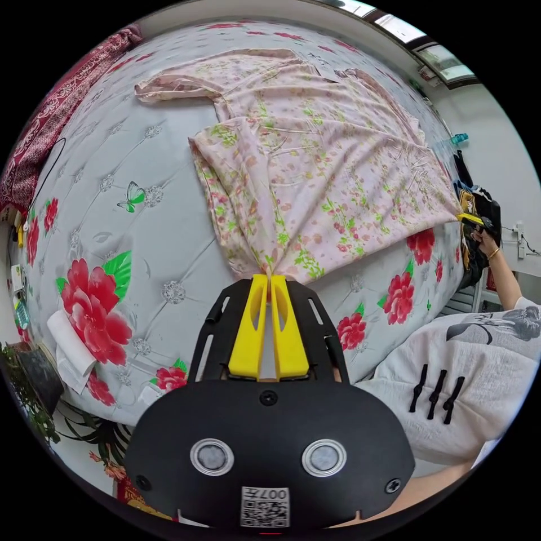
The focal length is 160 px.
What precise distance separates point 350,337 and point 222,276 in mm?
273

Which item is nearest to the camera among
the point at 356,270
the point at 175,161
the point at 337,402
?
the point at 337,402

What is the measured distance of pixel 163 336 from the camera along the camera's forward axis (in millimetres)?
215

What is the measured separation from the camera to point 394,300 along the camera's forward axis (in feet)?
1.023

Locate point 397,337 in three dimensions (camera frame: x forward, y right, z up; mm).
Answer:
(337, 342, -172)

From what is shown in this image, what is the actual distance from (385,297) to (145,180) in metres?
0.522

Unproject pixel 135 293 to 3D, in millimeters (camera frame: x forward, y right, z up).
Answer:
(196, -223, -29)

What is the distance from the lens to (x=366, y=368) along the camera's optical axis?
0.327 metres

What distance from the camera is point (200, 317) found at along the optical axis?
0.228 metres

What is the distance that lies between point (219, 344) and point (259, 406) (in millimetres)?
36

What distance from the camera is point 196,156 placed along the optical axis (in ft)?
0.610

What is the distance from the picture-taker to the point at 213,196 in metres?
0.201

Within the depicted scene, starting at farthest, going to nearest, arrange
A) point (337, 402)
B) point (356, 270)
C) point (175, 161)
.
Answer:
1. point (356, 270)
2. point (175, 161)
3. point (337, 402)

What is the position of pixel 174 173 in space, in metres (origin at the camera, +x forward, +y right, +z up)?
(0.193, -0.160, 0.165)

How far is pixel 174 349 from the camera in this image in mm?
221

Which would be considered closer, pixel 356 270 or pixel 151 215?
pixel 151 215

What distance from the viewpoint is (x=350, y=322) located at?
28.4cm

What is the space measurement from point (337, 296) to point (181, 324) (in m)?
0.270

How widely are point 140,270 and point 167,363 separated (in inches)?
6.57

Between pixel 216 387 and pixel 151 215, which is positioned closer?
pixel 216 387

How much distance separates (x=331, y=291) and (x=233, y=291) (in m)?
0.210

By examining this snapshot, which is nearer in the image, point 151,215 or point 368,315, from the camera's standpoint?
point 151,215

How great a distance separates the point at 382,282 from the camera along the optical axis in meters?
0.296
